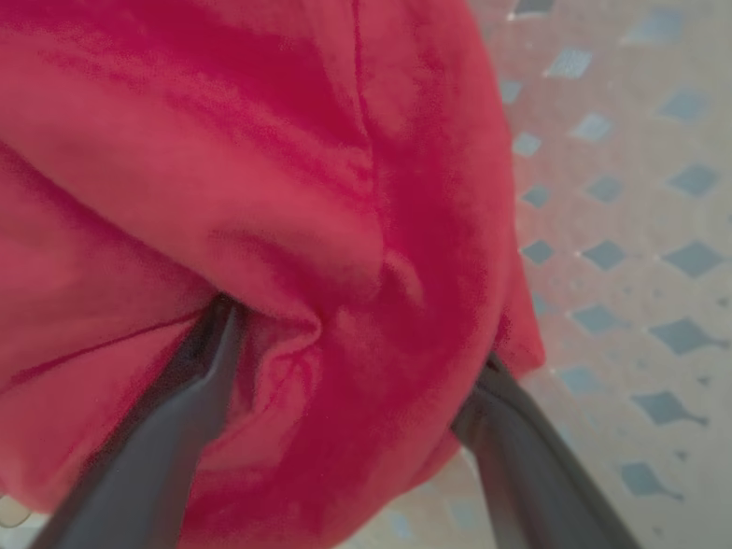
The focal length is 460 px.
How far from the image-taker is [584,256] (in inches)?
3.92

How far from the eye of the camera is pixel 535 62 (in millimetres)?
91

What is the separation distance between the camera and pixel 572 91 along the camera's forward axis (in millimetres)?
91

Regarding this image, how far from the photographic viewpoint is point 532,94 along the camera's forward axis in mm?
94

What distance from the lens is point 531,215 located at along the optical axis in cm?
10.4

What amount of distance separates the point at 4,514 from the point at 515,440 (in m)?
0.15

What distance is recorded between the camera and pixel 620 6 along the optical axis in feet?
0.26

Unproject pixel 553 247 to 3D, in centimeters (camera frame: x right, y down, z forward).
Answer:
(4.1, -0.6, 10.3)

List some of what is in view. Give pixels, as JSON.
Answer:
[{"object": "red garment", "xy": [99, 175]}]

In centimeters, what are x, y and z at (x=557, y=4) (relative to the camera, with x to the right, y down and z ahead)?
(3.4, -4.8, 8.3)

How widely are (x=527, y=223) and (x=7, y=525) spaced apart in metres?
0.17

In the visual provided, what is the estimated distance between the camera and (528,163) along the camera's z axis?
10.1cm

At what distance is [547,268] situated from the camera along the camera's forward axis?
0.10 metres
